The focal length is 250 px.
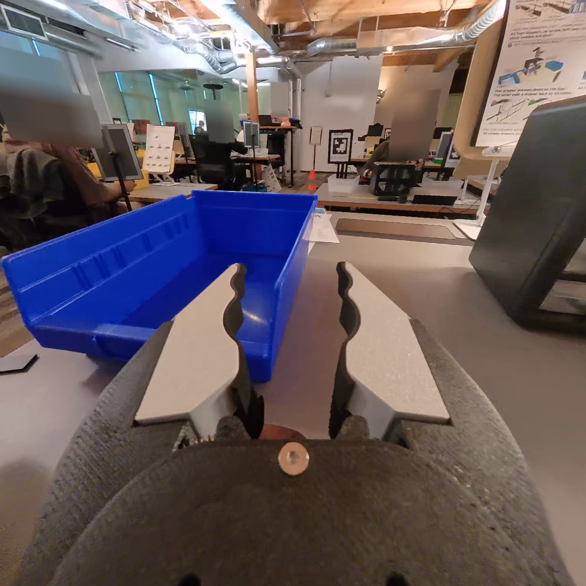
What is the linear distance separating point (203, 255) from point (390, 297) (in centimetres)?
31.7

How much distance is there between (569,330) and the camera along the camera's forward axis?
0.264 meters

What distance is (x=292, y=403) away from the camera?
198 millimetres

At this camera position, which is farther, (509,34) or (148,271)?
(509,34)

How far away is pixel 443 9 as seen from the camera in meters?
4.413

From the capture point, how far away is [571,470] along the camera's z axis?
0.159 meters

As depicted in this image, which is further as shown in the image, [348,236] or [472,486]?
[348,236]

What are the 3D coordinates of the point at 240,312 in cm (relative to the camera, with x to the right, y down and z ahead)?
(-2.3, 0.9, 10.9)

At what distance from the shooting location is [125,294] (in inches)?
11.30

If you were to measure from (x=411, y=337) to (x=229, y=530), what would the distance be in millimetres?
71

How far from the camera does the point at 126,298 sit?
287mm

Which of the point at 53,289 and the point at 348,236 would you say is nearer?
the point at 53,289

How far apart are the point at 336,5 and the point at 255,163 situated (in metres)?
3.758

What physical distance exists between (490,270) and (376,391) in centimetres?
36.9

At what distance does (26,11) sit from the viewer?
172.43 inches

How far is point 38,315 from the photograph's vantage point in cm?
20.4

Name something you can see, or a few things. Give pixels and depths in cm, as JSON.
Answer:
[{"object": "empty blue bin", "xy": [152, 279], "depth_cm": 32.6}, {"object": "grey table", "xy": [488, 360], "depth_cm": 23.7}, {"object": "black drawer cabinet", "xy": [536, 228], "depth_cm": 25.8}]

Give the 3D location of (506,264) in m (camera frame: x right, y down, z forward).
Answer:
(0.260, -0.034, 0.299)
